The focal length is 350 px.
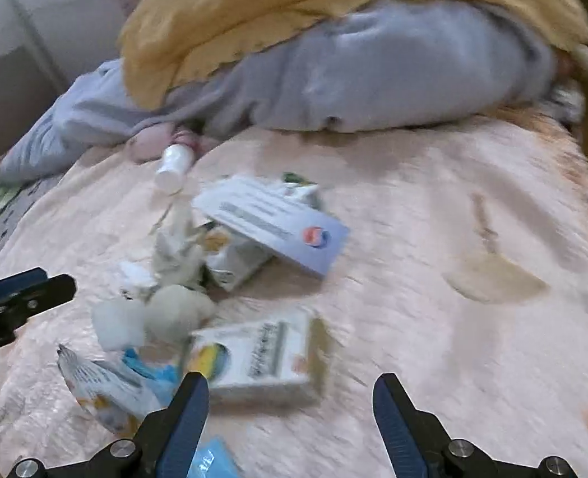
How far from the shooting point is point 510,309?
0.188 metres

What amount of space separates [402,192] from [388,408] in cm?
23.9

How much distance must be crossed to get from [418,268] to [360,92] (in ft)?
0.566

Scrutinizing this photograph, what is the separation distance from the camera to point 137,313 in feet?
0.851

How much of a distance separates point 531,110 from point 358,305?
0.281 metres

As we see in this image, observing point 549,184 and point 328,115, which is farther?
point 328,115

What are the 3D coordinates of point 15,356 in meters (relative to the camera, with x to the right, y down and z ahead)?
(-0.381, 0.143, 0.338)

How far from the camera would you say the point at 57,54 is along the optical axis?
1.507m

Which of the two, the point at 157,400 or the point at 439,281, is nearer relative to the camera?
the point at 157,400

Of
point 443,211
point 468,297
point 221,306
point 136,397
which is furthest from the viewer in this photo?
point 221,306

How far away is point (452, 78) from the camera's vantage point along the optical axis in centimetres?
28.0

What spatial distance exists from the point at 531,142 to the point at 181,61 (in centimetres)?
49.3

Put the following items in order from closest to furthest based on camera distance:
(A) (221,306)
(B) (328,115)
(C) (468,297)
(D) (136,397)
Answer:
(D) (136,397) < (C) (468,297) < (A) (221,306) < (B) (328,115)

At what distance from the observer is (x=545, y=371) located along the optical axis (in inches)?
5.89

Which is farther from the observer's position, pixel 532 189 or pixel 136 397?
pixel 532 189

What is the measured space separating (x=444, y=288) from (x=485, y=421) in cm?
9.9

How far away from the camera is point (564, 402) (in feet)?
0.431

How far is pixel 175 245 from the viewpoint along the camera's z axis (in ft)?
0.886

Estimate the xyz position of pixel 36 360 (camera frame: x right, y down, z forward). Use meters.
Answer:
(-0.322, 0.137, 0.323)

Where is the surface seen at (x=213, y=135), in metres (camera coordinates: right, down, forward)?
(-0.127, -0.169, 0.531)

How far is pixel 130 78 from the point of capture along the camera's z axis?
0.506m

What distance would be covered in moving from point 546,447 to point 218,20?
1.771ft

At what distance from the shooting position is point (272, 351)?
0.205 metres
